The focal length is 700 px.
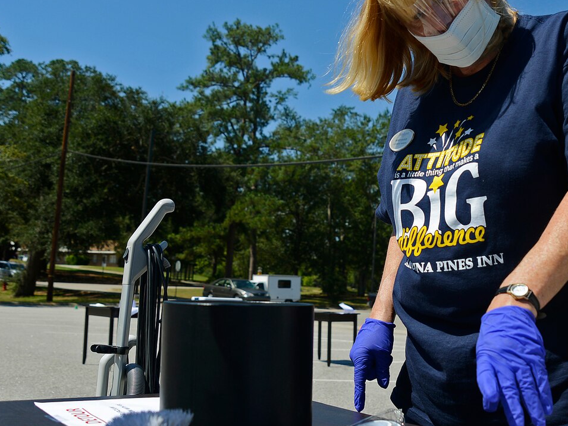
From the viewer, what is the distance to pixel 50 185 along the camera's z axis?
2972 centimetres

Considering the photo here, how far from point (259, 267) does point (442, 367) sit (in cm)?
3624

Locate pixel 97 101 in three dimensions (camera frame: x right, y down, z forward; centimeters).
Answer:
(-793, -488, 3169)

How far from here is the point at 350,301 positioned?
33325 mm

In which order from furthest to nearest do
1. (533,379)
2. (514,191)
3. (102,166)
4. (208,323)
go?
(102,166), (514,191), (533,379), (208,323)

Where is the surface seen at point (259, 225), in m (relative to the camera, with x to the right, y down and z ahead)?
(-1.06, 0.53, 32.75)

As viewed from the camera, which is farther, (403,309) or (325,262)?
(325,262)

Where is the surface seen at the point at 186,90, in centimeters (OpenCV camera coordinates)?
(-504, -654, 3792)

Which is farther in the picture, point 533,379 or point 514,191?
point 514,191

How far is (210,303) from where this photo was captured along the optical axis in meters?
1.09

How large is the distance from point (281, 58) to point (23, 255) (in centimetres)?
2335

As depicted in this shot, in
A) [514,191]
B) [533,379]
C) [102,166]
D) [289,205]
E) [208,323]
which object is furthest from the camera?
[289,205]

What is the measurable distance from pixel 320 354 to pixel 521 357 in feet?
32.6

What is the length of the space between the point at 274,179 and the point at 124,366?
32011 mm

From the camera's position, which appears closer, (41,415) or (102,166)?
(41,415)

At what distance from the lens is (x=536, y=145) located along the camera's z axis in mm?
1568

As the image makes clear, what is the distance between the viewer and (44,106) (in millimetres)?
32401

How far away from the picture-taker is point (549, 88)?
5.22 ft

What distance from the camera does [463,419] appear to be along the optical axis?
5.24 feet

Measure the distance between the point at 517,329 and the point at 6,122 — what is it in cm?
4082

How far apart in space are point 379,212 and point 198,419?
1.21 metres

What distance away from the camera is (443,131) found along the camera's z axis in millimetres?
1821

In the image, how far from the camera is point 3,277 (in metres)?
35.0
